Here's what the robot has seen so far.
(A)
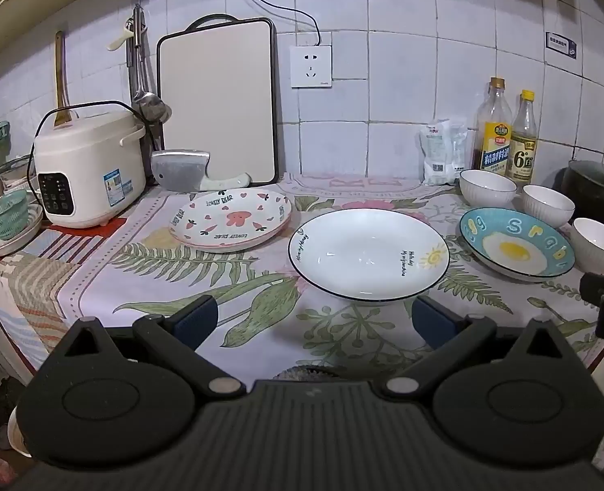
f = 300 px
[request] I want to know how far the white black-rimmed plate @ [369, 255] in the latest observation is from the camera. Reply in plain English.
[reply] It's 15.7 inches away.
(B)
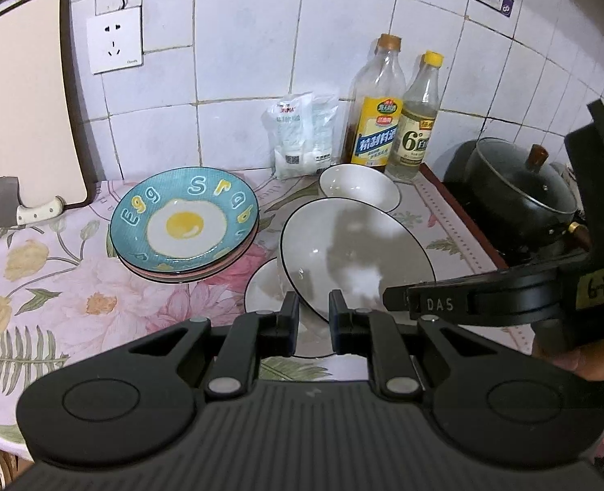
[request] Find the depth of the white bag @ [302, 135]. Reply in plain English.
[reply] The depth is 18.1 inches.
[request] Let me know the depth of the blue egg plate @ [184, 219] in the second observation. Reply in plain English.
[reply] Approximately 15.3 inches.
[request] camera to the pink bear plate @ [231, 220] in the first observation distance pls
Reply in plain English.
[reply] 19.8 inches or so.
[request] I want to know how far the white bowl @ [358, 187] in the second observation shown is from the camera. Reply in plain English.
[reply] Close to 18.3 inches.
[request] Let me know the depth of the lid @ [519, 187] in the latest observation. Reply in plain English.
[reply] About 15.9 inches from the camera.
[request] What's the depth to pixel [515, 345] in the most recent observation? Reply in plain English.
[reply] It's about 12.6 inches away.
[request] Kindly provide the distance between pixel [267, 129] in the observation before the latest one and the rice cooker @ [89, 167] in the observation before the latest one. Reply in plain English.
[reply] Estimated: 14.6 inches.
